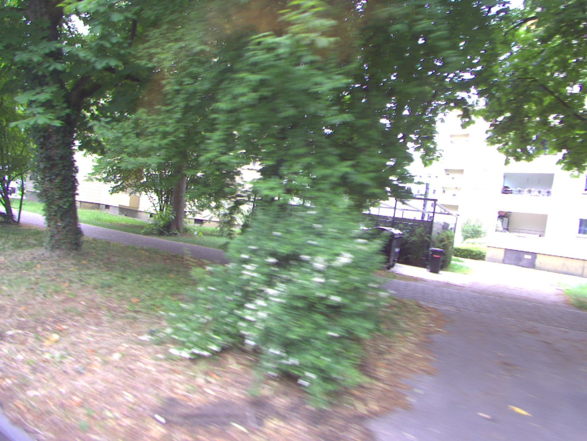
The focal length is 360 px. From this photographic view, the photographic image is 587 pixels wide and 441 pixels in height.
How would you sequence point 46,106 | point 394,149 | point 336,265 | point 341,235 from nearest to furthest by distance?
point 336,265 < point 341,235 < point 394,149 < point 46,106

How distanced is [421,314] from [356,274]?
4060 mm

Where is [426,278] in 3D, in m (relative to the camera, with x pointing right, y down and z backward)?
(4.56, 1.91, -12.60)

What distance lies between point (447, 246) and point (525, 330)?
9931 mm

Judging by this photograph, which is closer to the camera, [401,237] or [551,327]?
[551,327]

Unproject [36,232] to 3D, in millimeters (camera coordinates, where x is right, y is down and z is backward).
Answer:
(-7907, 350, -10854)

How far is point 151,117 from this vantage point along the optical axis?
17.9 ft

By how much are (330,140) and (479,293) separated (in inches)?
304

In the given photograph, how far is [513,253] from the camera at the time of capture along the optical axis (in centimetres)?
2536

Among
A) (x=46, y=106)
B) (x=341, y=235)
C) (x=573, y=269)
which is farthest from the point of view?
(x=573, y=269)

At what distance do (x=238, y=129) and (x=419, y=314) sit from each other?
4.69 metres

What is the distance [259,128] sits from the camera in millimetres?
3649

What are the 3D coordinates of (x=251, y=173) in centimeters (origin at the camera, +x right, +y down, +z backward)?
(-49, -52, -424)

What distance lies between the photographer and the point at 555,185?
24.2 metres

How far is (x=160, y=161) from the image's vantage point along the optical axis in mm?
5018

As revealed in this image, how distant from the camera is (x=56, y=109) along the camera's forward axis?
526 centimetres

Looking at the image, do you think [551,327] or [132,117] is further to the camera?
[551,327]

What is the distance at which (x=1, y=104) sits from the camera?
37.2ft

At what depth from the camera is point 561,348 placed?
18.3 feet

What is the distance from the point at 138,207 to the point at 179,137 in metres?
22.2

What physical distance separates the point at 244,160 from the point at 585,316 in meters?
8.82

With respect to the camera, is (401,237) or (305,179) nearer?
(305,179)

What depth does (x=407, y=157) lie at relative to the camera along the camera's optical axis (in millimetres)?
4953
